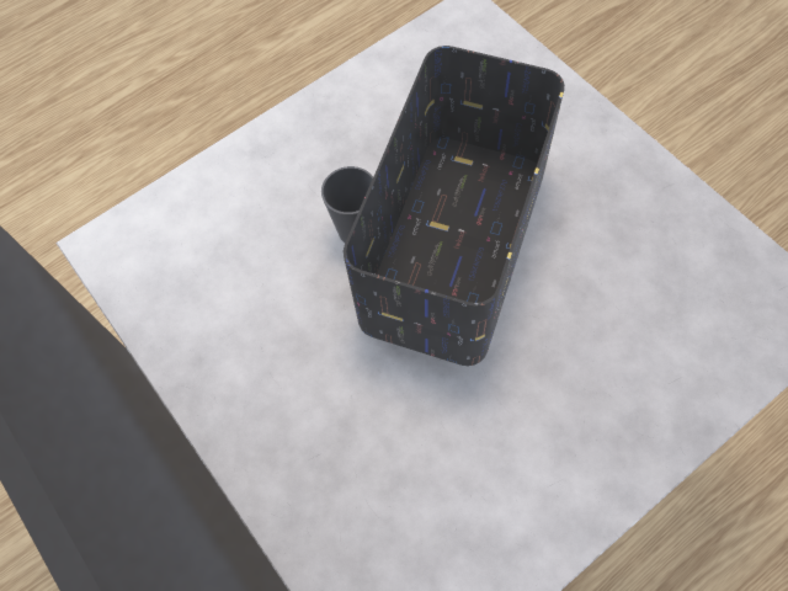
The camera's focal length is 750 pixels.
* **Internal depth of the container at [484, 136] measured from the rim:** 20.0 centimetres
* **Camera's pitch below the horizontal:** 65 degrees
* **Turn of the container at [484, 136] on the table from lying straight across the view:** 71 degrees
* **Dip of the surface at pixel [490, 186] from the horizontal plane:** 0 degrees
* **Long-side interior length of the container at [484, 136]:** 35.3 centimetres
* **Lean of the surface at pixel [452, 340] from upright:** 0 degrees
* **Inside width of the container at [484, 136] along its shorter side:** 18.3 centimetres
